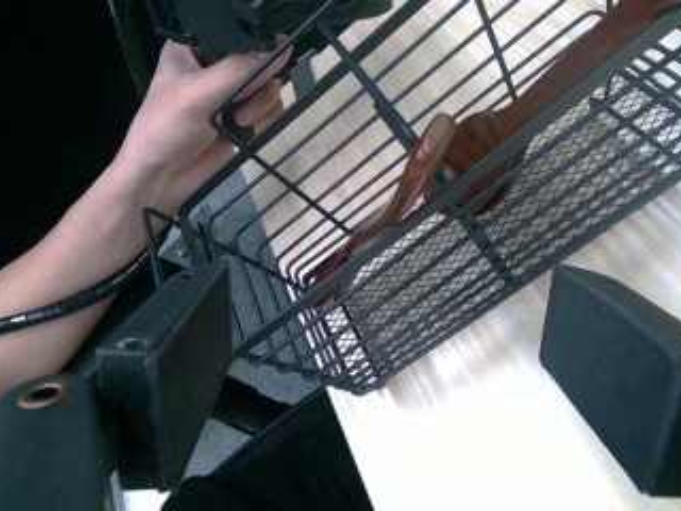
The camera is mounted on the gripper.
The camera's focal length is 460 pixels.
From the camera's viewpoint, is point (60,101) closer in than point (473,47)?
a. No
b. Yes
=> a
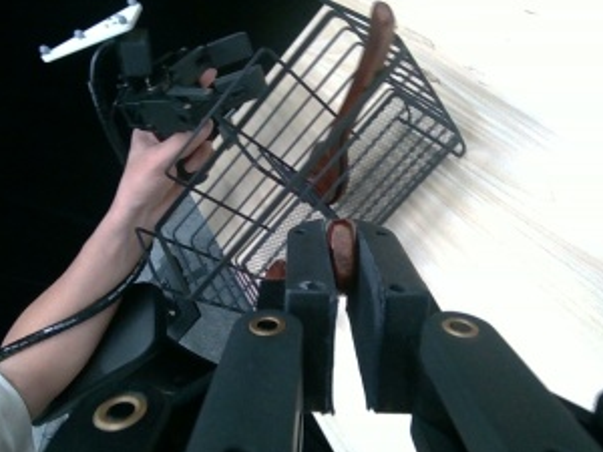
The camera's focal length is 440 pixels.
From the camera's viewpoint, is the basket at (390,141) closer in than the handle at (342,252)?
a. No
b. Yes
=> a
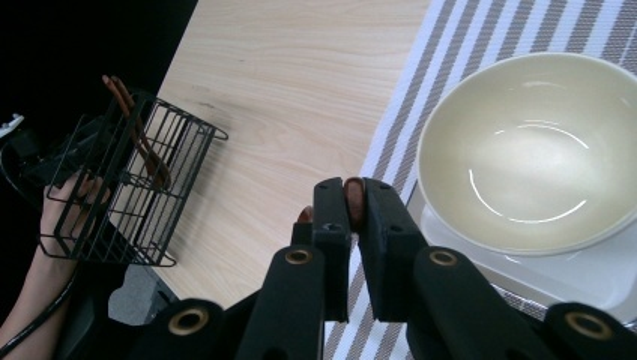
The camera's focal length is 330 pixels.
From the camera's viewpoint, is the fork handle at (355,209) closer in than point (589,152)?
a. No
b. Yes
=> b
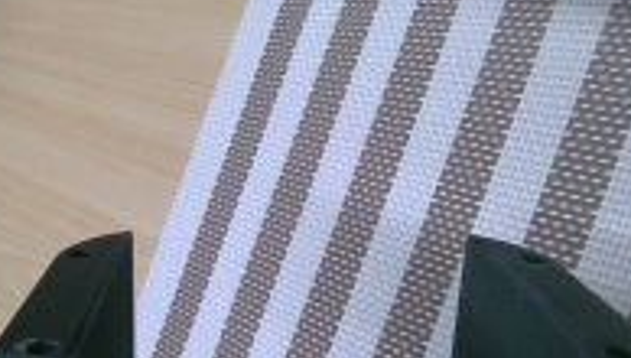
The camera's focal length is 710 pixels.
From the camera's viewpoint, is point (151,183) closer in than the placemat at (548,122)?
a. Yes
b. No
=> b
